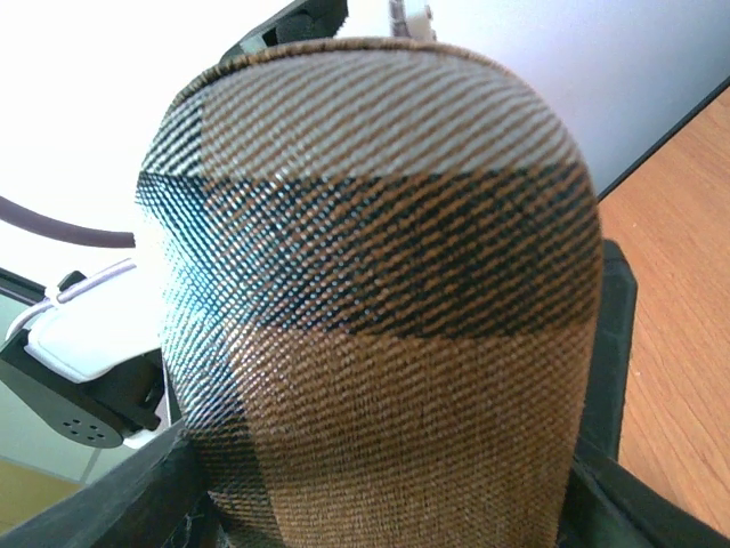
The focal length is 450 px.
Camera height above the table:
12.9 inches
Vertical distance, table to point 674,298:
0.0 inches
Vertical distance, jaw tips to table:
11.3 inches
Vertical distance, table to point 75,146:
22.0 inches
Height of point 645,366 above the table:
0.0 inches
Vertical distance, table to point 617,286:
9.8 inches
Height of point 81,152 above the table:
21.7 inches
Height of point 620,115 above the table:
0.8 inches
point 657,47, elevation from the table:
1.9 inches
